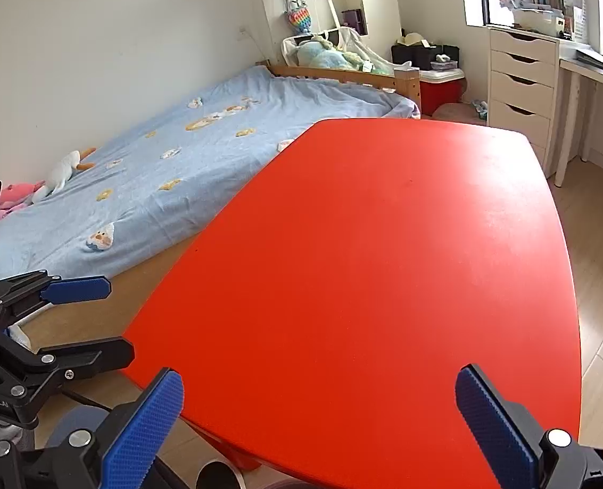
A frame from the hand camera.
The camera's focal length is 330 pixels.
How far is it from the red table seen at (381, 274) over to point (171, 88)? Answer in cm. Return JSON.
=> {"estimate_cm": 170.6}
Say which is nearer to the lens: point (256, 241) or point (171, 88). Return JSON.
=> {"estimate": "point (256, 241)"}
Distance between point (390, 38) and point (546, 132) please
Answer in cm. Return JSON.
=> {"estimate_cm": 130.7}
